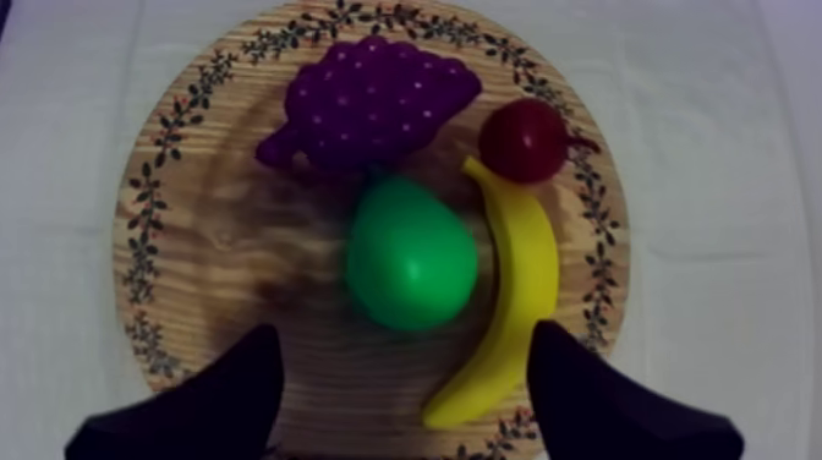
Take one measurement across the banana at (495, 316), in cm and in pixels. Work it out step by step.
Actual span ≈ 12.5 cm
Opposite edges: (479, 416), (517, 185)
Span in the image = √((517 − 479)² + (416 − 185)²) = 234 px
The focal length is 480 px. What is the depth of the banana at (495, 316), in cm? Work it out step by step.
Distance from the camera = focal length × actual span ÷ span in the image = 480 × 12.5 ÷ 234 = 25.6 cm
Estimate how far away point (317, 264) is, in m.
0.250
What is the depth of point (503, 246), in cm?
25.1
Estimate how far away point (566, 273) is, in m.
0.273
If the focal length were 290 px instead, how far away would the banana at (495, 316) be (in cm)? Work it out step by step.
Distance from the camera = focal length × actual span ÷ span in the image = 290 × 12.5 ÷ 234 = 15.5 cm
